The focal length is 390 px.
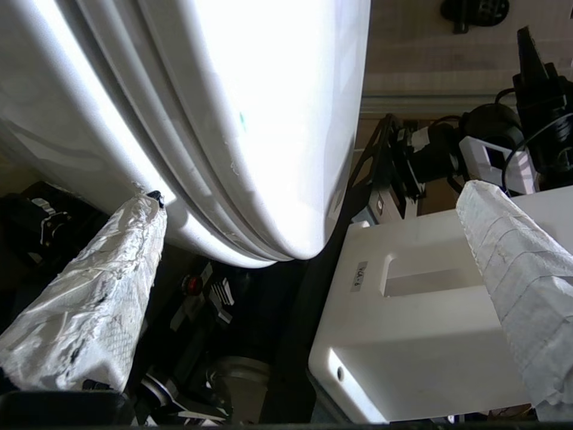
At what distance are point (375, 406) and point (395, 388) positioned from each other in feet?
0.13

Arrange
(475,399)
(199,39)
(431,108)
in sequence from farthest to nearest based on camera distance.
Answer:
1. (431,108)
2. (475,399)
3. (199,39)

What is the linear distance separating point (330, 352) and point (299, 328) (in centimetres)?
4.6

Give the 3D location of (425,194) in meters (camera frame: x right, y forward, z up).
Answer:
(0.222, 0.629, 0.032)

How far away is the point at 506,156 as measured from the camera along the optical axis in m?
0.54

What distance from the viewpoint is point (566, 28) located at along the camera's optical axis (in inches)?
52.51

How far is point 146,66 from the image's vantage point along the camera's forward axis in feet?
0.43

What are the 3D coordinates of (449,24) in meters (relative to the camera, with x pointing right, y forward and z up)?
(0.604, 1.452, 0.703)

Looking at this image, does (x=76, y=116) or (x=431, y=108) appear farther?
(x=431, y=108)

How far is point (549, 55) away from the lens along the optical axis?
1371 millimetres

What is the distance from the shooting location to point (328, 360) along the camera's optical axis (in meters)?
0.33

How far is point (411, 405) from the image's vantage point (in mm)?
367

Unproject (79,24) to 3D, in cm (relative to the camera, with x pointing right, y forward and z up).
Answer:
(-6.7, 12.4, 6.1)

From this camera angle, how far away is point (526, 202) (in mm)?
341

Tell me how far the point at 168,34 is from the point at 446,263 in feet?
1.04

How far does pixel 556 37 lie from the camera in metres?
1.35

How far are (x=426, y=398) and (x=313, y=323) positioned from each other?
123 millimetres

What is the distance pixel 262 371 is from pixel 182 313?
0.18 metres

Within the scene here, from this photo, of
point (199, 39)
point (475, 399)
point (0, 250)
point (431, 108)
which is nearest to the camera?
point (199, 39)

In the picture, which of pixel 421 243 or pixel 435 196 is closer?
pixel 421 243

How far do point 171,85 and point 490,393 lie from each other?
35.7 cm

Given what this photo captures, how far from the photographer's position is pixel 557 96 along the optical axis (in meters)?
0.50
